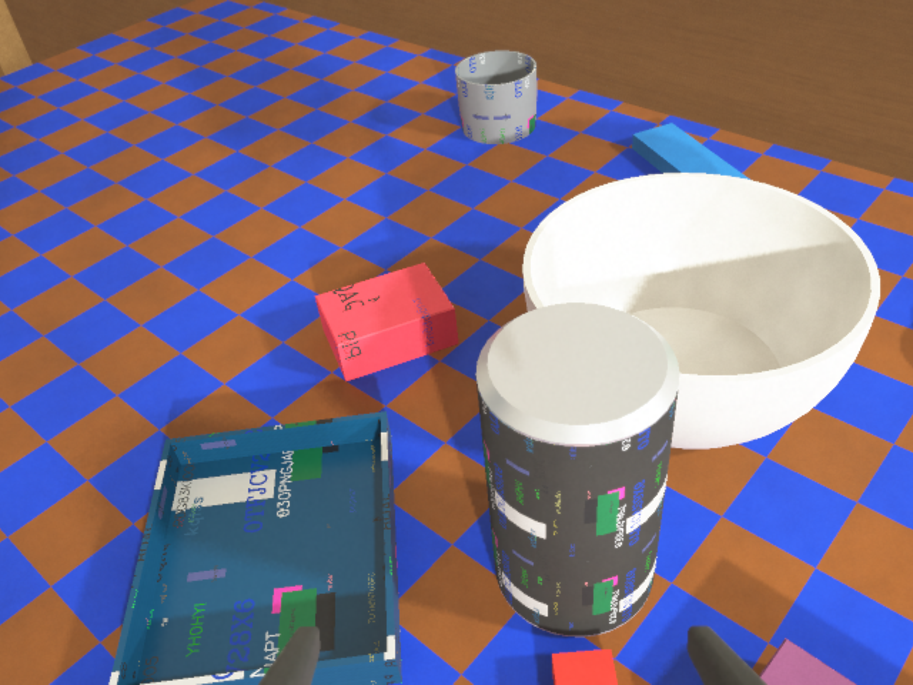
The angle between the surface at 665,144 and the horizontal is 0°.
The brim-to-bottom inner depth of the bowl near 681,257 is 2.7 in.
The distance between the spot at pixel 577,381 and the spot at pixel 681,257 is 8.7 in.
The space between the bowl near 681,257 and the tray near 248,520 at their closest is 3.2 in.
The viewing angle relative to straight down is 48°.
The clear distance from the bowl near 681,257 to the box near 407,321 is 1.9 in.
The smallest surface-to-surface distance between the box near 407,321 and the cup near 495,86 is 7.3 in.
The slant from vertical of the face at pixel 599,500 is 0°.
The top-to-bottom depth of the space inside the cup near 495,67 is 1.7 in.
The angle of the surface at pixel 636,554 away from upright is 0°.
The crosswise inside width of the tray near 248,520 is 4.0 in.
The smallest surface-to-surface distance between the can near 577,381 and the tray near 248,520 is 1.6 in.
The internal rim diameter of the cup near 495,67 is 2.3 in.
